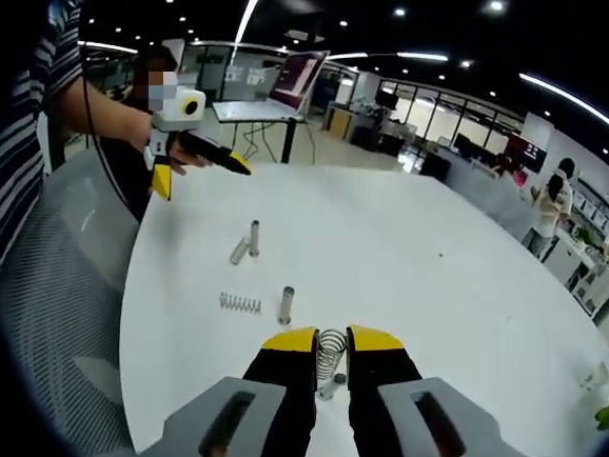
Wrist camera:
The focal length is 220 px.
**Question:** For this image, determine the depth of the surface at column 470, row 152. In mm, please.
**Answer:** 3771 millimeters

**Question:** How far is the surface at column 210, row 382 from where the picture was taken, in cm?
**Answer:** 16.8 centimeters

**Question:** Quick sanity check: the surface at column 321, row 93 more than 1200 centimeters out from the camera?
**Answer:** No

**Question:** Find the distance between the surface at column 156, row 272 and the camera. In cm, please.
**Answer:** 26.5 centimeters

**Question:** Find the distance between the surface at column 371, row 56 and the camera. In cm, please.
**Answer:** 470.4 centimeters

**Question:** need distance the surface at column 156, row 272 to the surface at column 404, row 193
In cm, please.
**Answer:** 73.5 centimeters

